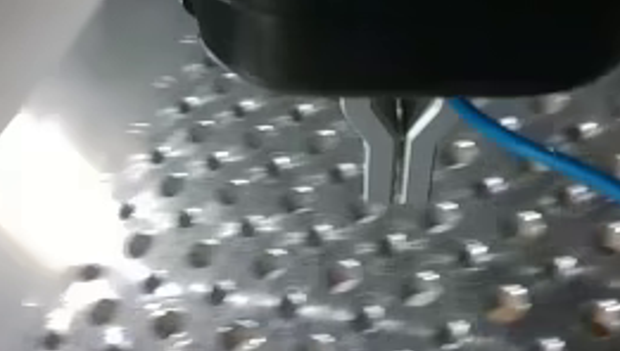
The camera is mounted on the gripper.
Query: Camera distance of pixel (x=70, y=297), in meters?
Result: Its depth is about 0.200m.
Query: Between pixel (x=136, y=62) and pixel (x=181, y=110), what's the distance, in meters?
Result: ~0.032m
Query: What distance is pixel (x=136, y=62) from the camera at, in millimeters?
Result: It's about 253mm away.
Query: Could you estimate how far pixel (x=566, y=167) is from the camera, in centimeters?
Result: It's 17.5cm away.
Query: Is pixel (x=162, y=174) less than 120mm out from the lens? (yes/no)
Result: No.
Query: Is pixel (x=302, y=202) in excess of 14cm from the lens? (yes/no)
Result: Yes.
